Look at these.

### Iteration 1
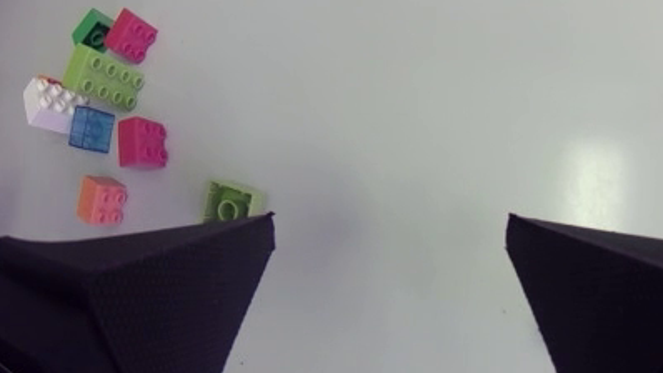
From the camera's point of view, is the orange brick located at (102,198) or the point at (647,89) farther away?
The orange brick located at (102,198)

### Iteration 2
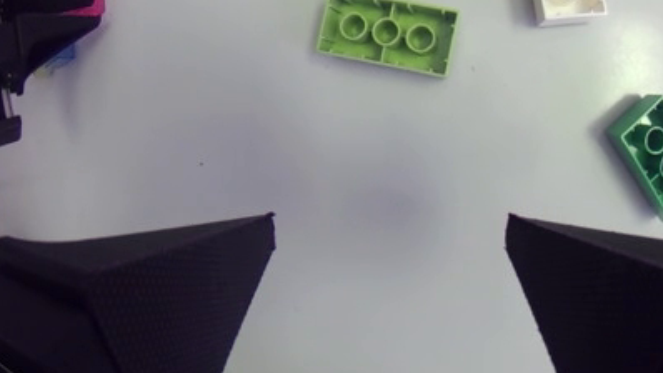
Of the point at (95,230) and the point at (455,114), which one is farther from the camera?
The point at (95,230)
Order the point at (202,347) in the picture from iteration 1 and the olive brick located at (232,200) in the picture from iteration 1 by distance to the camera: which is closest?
The point at (202,347) in the picture from iteration 1
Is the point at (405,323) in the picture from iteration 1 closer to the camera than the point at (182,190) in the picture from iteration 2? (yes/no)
Yes
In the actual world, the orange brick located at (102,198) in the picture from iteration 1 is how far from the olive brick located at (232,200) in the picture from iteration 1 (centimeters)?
10.7 cm
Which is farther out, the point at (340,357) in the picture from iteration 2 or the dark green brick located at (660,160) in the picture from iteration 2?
The point at (340,357) in the picture from iteration 2
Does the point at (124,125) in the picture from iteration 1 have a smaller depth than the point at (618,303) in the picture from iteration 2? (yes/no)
No
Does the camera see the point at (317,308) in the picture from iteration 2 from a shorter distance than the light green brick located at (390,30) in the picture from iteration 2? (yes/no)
No
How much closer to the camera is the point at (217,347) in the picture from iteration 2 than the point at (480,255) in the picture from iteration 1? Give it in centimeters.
11.8 cm
